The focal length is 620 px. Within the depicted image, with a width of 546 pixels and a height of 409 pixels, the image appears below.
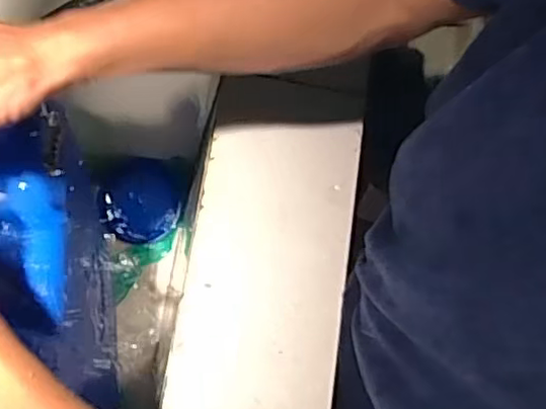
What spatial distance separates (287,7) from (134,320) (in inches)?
23.77

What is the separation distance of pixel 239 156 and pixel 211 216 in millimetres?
66

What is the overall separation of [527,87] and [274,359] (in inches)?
13.06

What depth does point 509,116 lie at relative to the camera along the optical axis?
0.32 metres

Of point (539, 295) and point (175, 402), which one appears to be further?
point (175, 402)

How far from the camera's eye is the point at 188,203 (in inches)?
37.20

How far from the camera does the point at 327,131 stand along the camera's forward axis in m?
0.63

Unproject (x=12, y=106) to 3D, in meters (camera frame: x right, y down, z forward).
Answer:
(-0.153, -0.058, 0.343)

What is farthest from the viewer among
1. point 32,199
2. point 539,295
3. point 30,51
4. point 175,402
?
point 175,402

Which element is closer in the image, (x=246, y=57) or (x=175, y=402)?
(x=246, y=57)

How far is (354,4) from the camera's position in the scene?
39.0cm

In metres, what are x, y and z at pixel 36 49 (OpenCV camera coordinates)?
(-0.142, -0.094, 0.354)

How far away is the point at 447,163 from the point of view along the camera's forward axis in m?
0.37

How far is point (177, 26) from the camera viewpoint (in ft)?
1.24

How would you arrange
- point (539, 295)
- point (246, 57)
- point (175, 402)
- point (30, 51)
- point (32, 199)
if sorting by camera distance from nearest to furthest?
point (539, 295) < point (30, 51) < point (246, 57) < point (32, 199) < point (175, 402)

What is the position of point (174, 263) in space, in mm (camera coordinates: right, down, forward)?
(-149, 88, 920)

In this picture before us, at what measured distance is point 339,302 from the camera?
57.9 cm

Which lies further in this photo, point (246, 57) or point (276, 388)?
point (276, 388)

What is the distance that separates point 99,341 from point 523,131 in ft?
1.36

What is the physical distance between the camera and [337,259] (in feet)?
1.95

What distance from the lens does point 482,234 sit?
1.053 ft

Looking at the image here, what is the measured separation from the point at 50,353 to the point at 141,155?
1.666 ft

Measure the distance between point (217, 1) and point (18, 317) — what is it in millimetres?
257
